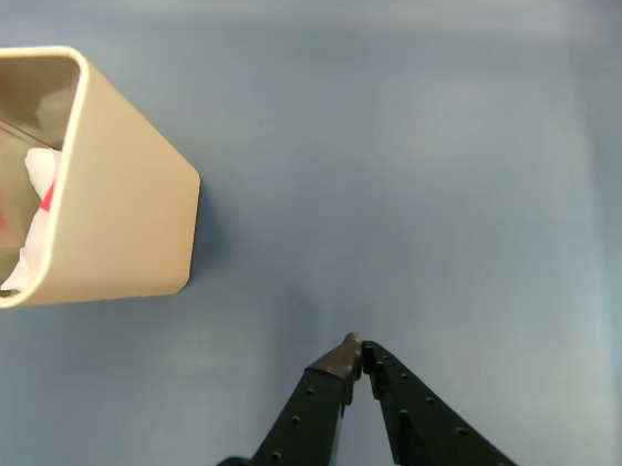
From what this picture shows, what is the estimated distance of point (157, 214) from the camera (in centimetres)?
16.1

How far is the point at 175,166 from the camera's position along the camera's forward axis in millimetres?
176

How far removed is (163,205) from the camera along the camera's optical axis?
0.167 metres

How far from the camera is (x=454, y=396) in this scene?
7.91 inches

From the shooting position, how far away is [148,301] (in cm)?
21.3

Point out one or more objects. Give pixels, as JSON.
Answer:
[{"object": "box", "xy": [121, 214]}]

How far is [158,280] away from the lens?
0.170m

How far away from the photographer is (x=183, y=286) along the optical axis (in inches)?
8.11

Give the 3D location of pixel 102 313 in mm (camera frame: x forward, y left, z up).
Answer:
(212, 95, -37)

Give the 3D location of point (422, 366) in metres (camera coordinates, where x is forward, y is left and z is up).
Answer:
(0.204, -0.047, -0.057)

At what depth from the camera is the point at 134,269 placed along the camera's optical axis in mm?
144
